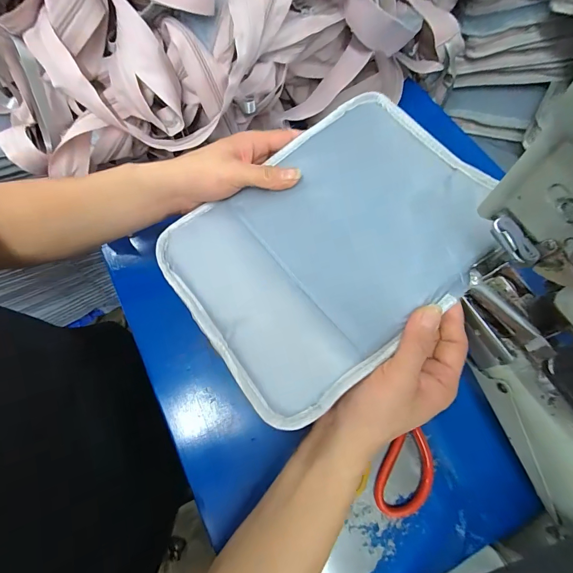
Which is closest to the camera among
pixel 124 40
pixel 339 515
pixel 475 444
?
pixel 339 515

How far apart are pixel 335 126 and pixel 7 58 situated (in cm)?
38.3

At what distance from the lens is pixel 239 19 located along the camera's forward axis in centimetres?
33.9

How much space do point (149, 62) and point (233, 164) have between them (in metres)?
0.138

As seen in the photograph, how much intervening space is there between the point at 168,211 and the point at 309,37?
0.259 m

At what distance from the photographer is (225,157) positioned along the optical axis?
1.063ft

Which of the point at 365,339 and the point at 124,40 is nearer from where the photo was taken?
the point at 365,339

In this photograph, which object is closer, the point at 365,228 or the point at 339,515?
the point at 339,515

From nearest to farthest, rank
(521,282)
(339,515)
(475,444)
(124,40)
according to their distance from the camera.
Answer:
(339,515), (521,282), (124,40), (475,444)

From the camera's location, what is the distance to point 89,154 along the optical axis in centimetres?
38.9

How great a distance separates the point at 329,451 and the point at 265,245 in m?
0.178

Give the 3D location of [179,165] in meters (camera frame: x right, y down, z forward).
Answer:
(-0.100, -0.113, 0.327)

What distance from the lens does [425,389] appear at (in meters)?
0.268

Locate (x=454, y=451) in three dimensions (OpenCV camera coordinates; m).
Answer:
(0.219, 0.215, 0.453)

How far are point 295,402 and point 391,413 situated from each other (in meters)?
0.071

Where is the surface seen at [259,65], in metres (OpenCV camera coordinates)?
(-0.031, -0.251, 0.396)

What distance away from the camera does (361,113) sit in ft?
1.208

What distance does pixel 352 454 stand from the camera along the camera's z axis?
0.255 metres

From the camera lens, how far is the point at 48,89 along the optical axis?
1.315 feet

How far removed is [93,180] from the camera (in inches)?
13.43

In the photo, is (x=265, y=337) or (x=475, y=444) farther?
(x=475, y=444)

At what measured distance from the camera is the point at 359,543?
13.55 inches

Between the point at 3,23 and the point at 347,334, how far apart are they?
0.432 meters
